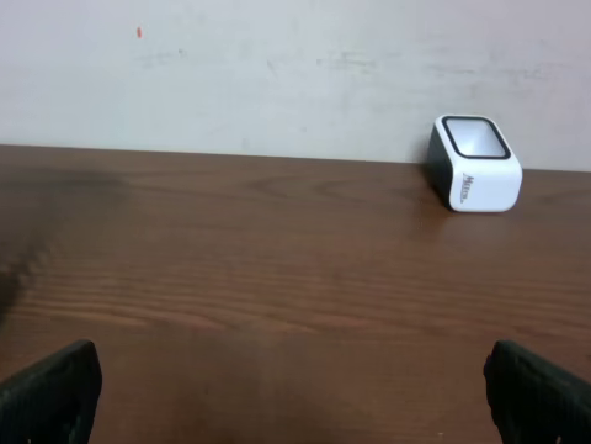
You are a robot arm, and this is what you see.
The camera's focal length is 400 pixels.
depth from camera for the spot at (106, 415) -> 25.6 cm.
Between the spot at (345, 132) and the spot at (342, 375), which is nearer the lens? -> The spot at (342, 375).
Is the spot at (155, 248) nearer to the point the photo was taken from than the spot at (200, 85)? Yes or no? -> Yes.
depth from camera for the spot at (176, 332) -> 31.8 cm.
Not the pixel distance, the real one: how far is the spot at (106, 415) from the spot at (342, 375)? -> 16.2 cm.
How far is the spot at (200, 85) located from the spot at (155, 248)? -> 27.3 cm.
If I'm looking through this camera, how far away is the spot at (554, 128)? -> 60.0 cm.
